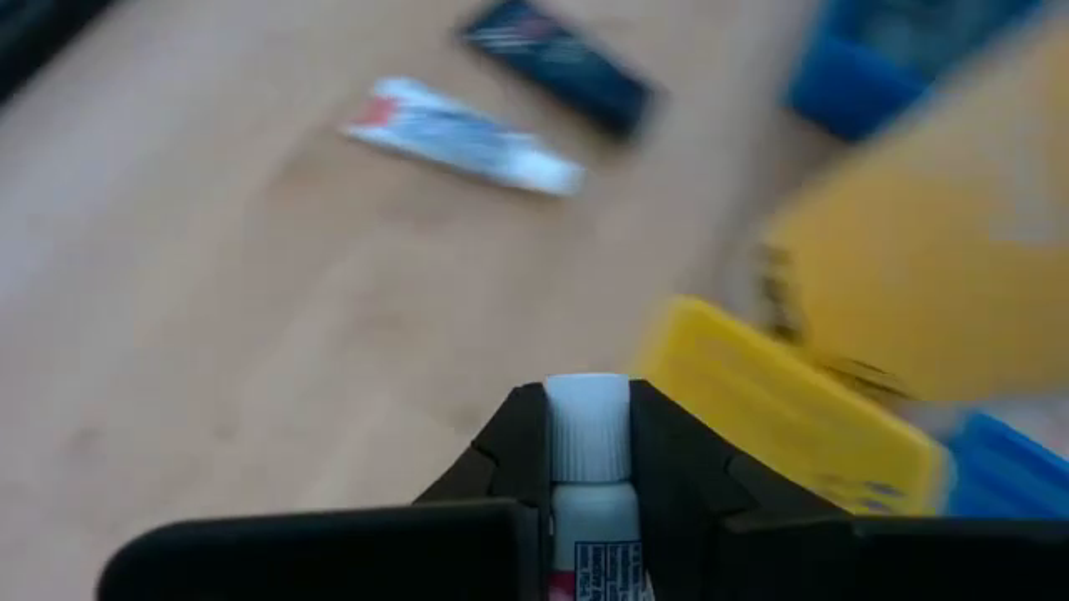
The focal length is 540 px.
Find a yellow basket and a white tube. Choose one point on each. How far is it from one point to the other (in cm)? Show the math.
Yellow basket: pixel (814, 431), depth: about 21.8 cm
White tube: pixel (413, 122), depth: about 24.9 cm
Offset in the image plane: about 21.7 cm
Depth offset = 24.9 - 21.8 = 3.1 cm
Distance = sqrt(offset in the image plane^2 + depth offset^2) = sqrt(21.7^2 + 3.1^2) = 21.9 cm
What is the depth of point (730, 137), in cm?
27.9
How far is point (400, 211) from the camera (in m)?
0.249
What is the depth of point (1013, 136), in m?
0.119
